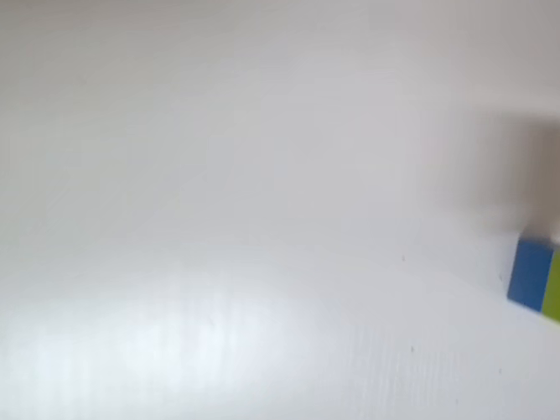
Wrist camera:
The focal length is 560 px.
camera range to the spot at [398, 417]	269 mm
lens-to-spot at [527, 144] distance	279 mm
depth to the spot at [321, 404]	240 mm
